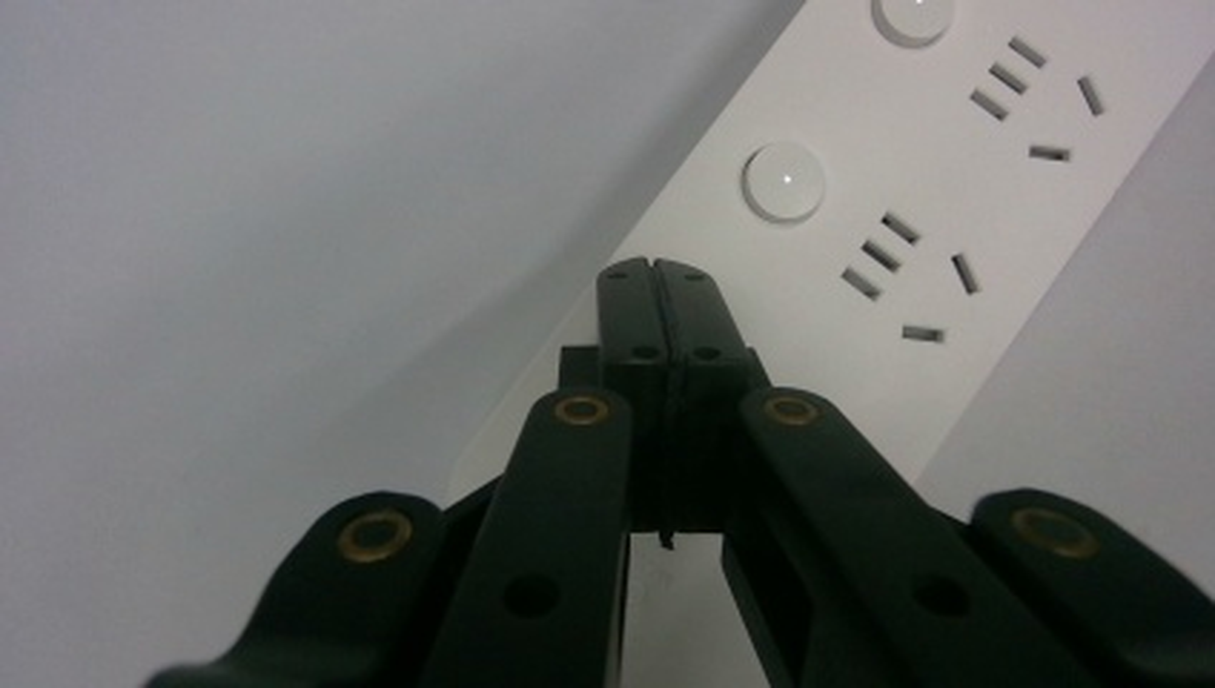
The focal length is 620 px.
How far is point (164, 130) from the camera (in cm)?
14.4
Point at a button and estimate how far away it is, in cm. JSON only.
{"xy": [783, 182], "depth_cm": 11.5}
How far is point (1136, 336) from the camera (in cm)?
14.4
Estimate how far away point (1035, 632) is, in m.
0.047
